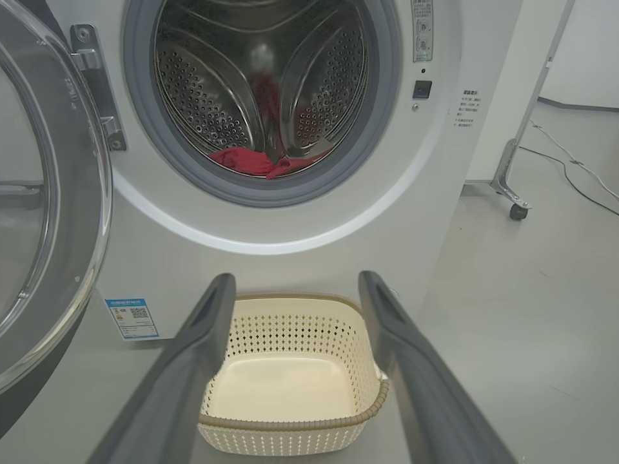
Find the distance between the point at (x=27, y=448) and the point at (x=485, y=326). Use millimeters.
Roughly 832 mm in a straight line.

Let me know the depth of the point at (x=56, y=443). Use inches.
Looks like 14.8 in.

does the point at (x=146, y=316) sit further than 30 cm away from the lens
yes

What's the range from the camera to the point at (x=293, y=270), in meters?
Close to 0.523 m.

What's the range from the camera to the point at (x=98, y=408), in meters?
0.423 m, roughly.

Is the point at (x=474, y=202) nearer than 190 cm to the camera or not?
yes

